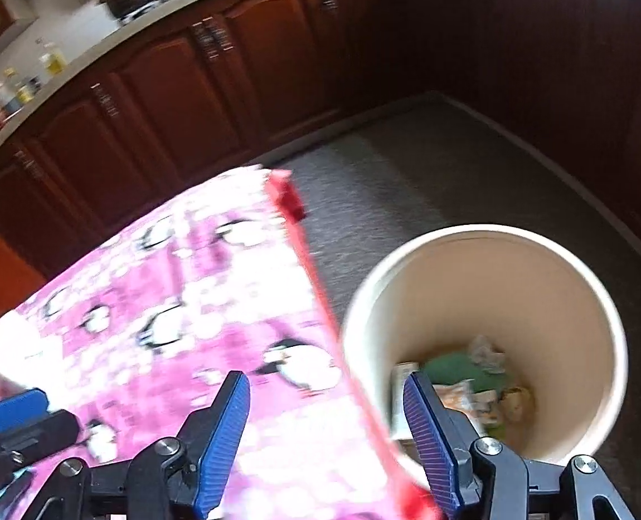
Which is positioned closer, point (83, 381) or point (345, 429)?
point (345, 429)

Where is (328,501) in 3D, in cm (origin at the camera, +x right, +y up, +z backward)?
(0.3, -10.9, -12.8)

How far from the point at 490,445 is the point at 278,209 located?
1.029 ft

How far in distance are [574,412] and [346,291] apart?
68.4 centimetres

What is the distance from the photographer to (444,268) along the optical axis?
36.7 cm

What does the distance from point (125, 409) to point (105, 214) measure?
4.113 feet

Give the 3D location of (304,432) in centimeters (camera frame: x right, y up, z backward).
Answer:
(-0.9, -9.5, -17.4)

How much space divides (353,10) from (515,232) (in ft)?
3.716

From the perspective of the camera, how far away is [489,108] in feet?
3.651

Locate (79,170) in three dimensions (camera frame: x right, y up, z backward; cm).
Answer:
(-90.4, 36.2, -104.3)

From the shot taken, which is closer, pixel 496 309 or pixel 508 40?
pixel 496 309

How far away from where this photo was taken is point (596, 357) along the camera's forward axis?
10.05 inches

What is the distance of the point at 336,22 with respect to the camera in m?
1.042

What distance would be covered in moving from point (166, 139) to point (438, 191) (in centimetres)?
96.7

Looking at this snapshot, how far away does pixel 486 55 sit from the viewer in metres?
0.941

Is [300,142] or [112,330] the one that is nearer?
[112,330]

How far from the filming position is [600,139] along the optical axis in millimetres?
695

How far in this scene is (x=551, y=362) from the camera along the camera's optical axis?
35.7cm

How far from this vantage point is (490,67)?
95.8 cm

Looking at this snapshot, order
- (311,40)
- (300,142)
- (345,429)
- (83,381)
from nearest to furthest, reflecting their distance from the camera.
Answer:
1. (345,429)
2. (83,381)
3. (311,40)
4. (300,142)

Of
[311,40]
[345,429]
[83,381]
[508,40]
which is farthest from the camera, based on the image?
[311,40]

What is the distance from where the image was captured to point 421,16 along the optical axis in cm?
101.3

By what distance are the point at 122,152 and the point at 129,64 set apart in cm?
33.7
